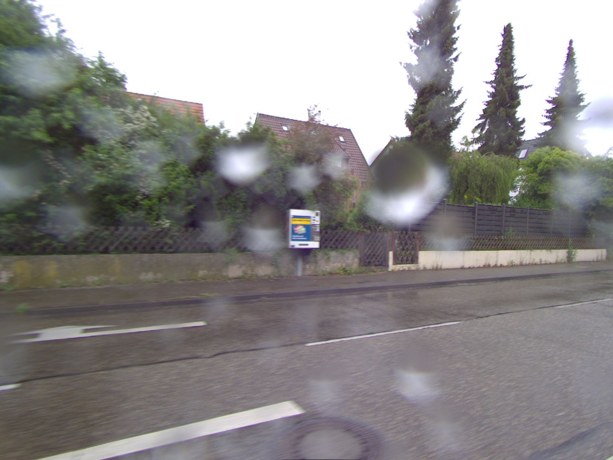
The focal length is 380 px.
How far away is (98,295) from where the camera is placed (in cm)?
845

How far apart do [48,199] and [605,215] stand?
25368 mm

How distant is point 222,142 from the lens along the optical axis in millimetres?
10233

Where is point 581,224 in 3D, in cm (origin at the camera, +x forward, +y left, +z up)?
(2003, -1509, 30)

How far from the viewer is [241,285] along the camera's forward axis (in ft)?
30.1

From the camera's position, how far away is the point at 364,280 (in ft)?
32.6

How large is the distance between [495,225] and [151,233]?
555 inches

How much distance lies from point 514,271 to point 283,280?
8.21 metres

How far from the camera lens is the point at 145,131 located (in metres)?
9.02

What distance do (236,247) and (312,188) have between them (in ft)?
9.61

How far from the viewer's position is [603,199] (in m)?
17.7

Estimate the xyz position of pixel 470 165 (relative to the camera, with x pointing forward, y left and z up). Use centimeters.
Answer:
(2054, -910, 341)

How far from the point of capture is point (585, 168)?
64.5 ft

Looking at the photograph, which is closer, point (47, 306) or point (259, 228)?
point (47, 306)

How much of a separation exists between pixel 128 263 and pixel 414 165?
12.6 metres

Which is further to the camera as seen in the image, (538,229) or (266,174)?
(538,229)

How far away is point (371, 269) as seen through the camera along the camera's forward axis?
1190cm

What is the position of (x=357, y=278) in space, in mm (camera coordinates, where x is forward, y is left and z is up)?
(10474, -1434, -1294)

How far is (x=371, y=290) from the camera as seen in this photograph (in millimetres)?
9355

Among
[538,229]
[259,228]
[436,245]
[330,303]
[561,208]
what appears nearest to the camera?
[259,228]

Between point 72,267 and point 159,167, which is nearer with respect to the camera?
point 72,267

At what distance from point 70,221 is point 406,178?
13042mm

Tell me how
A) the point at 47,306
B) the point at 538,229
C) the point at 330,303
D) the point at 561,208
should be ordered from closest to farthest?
the point at 47,306 < the point at 330,303 < the point at 538,229 < the point at 561,208
